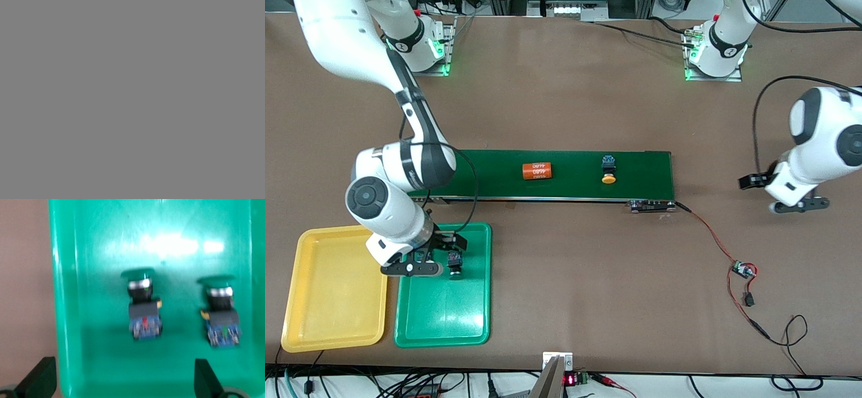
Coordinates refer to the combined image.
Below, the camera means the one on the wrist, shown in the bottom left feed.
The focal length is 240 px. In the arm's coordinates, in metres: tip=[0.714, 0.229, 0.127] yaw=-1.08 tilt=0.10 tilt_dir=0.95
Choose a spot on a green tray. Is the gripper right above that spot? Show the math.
Green tray: at (166, 204)
Where the gripper would land: (136, 329)
Offset right in the image ≈ 0.037 m
Offset up in the image ≈ 0.145 m
Image right, in the arm's axes = (cos(yaw), sin(yaw)) = (cos(-1.08), sin(-1.08)) = (0.471, -0.882)
Image up, in the arm's axes = (-sin(yaw), cos(yaw)) = (0.882, 0.471)
Move = offset right × image right + offset up × image up = 0.037 × (0.471, -0.882) + 0.145 × (0.882, 0.471) = (0.145, 0.036) m
New position = tip + move = (0.714, 0.229) + (0.145, 0.036) = (0.859, 0.265) m
Distance to move = √(0.145² + 0.036²) = 0.149 m
Lined up (within 0.02 m)? 0.149 ≥ 0.02, so no
